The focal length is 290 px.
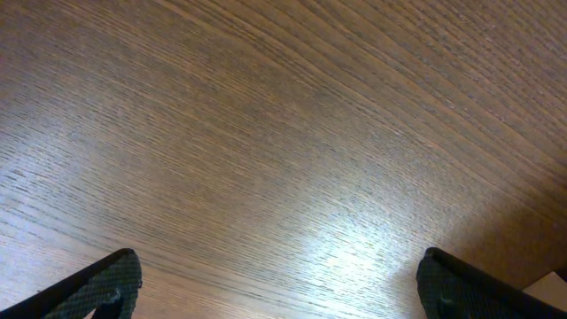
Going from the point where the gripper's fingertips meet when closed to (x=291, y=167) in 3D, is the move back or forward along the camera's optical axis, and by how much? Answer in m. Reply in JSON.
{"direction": "forward", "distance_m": 0.076}

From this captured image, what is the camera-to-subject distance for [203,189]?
0.576ft

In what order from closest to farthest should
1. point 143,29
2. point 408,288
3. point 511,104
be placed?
point 143,29
point 511,104
point 408,288

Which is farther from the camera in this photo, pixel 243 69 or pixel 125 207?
pixel 125 207

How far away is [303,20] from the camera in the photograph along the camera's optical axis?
13.6 centimetres

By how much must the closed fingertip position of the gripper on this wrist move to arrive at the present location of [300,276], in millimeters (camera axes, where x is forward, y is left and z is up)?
(119, -13, -53)

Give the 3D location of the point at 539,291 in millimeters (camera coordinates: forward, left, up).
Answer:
(227, -203, -104)

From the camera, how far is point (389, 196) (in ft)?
0.607

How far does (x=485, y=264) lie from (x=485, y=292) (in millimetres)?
196

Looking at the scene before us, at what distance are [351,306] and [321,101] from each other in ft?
0.570

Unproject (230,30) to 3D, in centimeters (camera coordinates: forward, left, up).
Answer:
(13.6, 2.6, 6.2)

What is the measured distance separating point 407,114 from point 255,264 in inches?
5.59

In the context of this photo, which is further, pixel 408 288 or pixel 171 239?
pixel 408 288

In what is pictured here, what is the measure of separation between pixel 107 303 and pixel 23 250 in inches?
6.65

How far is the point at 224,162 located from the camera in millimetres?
168

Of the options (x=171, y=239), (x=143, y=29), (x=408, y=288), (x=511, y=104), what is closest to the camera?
(x=143, y=29)

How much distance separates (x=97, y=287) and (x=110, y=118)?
0.348 feet

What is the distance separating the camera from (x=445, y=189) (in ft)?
0.606

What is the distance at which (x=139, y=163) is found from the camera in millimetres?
165

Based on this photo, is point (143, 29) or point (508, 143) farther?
point (508, 143)

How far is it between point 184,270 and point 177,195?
65mm

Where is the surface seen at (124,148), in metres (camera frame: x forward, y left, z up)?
(0.161, 0.090, 0.007)

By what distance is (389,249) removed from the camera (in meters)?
0.207

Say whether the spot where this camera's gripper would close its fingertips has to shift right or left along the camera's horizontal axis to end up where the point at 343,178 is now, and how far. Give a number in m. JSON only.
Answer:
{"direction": "right", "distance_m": 0.037}

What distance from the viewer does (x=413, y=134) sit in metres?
0.166

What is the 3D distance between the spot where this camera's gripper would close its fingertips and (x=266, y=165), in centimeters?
8.1

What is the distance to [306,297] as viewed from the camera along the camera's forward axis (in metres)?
0.225
